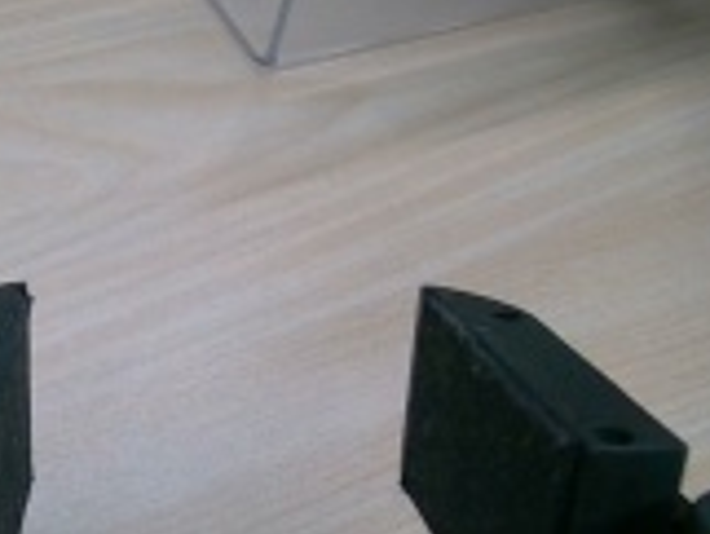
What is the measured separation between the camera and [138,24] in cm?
22.0

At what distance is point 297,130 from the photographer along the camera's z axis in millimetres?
214

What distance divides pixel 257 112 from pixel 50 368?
3.18 inches

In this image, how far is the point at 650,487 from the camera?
82 millimetres

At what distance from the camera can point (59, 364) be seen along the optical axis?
0.16 meters

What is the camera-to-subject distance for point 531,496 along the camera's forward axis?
0.09 meters

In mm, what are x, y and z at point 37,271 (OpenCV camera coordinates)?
(-58, 0, 170)

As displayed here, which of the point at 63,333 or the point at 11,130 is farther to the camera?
the point at 11,130

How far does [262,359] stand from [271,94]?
71 millimetres

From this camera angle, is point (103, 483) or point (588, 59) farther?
point (588, 59)

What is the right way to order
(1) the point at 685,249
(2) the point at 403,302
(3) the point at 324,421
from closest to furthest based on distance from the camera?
(3) the point at 324,421 → (2) the point at 403,302 → (1) the point at 685,249

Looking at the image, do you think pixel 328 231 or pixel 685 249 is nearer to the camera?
pixel 328 231

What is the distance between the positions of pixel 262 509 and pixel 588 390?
7.9 cm

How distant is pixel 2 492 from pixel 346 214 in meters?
0.12

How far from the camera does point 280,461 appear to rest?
0.16 m

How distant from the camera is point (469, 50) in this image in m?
0.25

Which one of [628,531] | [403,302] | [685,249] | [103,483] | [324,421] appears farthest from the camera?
[685,249]

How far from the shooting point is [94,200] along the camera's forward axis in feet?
0.60

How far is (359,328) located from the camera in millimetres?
185

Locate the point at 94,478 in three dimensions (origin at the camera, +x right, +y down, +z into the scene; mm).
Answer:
(-42, 34, 148)

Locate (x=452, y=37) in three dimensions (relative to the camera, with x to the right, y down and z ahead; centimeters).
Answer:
(2.2, -5.5, 25.0)

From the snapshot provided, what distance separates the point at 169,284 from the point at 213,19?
7.9 cm

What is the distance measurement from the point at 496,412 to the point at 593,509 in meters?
0.01
